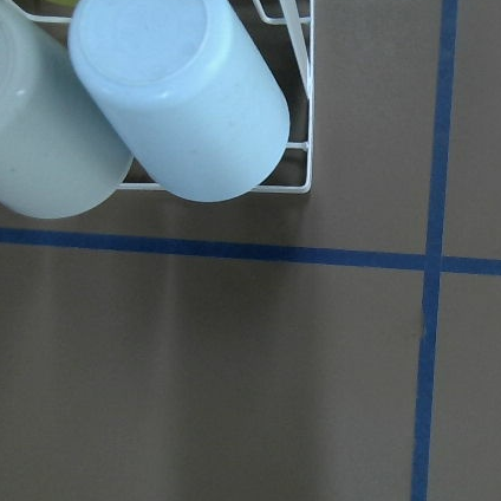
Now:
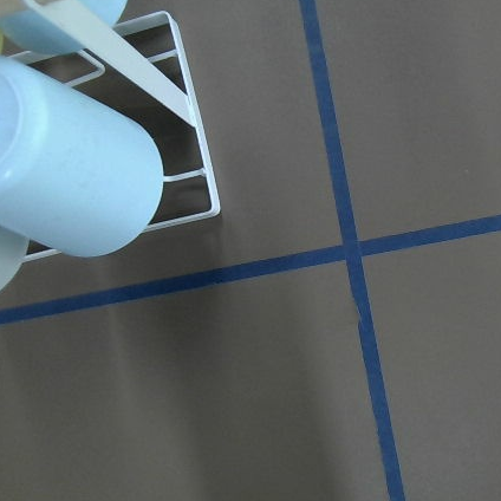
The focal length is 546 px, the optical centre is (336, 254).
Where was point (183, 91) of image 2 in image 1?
[309, 60]
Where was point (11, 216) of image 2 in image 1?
[153, 136]
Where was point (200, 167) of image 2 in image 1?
[303, 140]
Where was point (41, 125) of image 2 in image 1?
[223, 51]
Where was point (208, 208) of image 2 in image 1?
[300, 184]
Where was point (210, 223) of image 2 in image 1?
[297, 200]
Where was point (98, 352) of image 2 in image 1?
[147, 300]
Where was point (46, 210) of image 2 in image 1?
[189, 140]
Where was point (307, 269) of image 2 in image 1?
[383, 271]
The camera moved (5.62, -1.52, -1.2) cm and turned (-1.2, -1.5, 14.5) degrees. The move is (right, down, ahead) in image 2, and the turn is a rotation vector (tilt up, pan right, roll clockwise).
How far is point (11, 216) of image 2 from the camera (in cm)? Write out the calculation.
In image 1: (153, 136)
Lens distortion: small
Corrected for the turn = (153, 136) rotated by (1.2, 1.5, -14.5) degrees = (143, 173)
Shift in x = 143 - 11 = 132 px
Pixels from centre = 143 - 336 = -193 px
Depth = (focal length · move right - pixels from centre · move ahead) / shift = (546 · 5.62 - (-193) · (-1.2)) / 132 = (3068.52 - 231.6) / 132 = 2836.92 / 132 = 21.5 cm
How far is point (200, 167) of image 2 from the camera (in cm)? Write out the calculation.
In image 1: (303, 140)
Lens distortion: small
Corrected for the turn = (303, 140) rotated by (1.2, 1.5, -14.5) degrees = (288, 139)
Shift in x = 288 - 200 = 88 px
Pixels from centre = 288 - 336 = -48 px
Depth = (focal length · move right - pixels from centre · move ahead) / shift = (546 · 5.62 - (-48) · (-1.2)) / 88 = (3068.52 - 57.6) / 88 = 3010.92 / 88 = 34.2 cm
